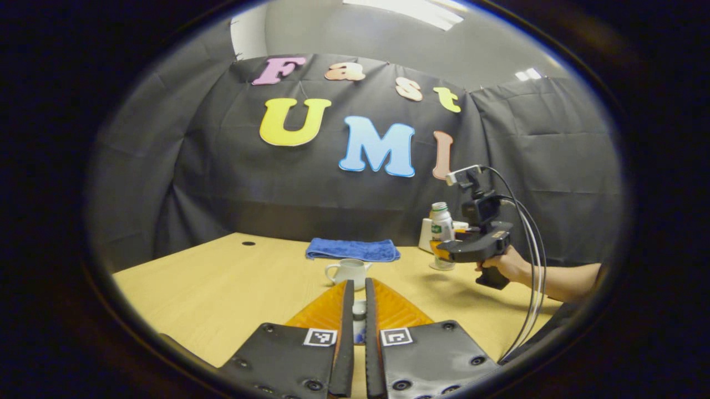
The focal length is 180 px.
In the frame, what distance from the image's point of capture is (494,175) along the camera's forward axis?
0.814 metres

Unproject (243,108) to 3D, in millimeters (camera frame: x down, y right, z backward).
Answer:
(-599, -624, -710)

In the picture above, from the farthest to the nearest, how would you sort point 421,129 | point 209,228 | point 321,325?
1. point 421,129
2. point 209,228
3. point 321,325

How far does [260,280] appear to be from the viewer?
0.354m

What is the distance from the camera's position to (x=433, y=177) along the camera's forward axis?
0.878 m

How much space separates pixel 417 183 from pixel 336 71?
3.107 ft

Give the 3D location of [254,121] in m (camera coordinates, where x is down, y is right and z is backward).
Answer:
(-0.477, -0.518, -0.723)

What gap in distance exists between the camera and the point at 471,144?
2.966 feet

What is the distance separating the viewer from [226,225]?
72.9 cm

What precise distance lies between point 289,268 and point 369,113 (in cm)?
89.3

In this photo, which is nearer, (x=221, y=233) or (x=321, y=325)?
(x=321, y=325)

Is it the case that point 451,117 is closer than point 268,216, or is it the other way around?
point 268,216

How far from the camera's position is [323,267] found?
0.512 metres

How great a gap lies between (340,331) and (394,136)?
925 millimetres

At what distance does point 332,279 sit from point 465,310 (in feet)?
1.043

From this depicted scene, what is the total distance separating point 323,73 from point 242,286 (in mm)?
1235

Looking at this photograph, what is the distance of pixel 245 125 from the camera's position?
2.337 ft

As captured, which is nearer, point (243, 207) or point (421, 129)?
point (243, 207)

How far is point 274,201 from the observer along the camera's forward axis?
2.463 ft

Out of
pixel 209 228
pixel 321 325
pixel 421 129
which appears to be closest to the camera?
pixel 321 325

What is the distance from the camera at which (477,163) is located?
0.880 meters

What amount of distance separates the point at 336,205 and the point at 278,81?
94.0 centimetres

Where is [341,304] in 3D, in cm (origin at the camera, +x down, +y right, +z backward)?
(7.0, -0.8, -9.0)
